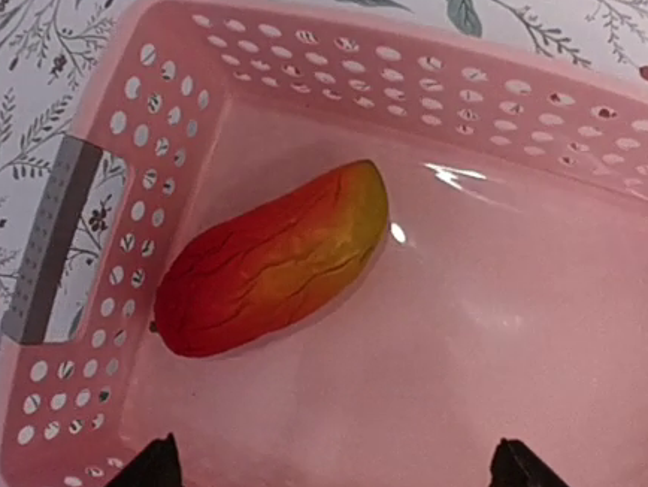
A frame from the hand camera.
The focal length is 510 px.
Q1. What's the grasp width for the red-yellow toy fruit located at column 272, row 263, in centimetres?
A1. To grasp the red-yellow toy fruit located at column 272, row 263, the gripper must open about 4.7 cm.

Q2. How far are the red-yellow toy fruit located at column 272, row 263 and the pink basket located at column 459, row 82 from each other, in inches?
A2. distance from the red-yellow toy fruit located at column 272, row 263 to the pink basket located at column 459, row 82 is roughly 3.6 in

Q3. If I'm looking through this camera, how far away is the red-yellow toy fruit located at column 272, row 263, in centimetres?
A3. The distance from the camera to the red-yellow toy fruit located at column 272, row 263 is 18.5 cm.

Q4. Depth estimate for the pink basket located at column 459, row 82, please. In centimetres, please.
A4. Seen from the camera, the pink basket located at column 459, row 82 lies at a depth of 16.7 cm.

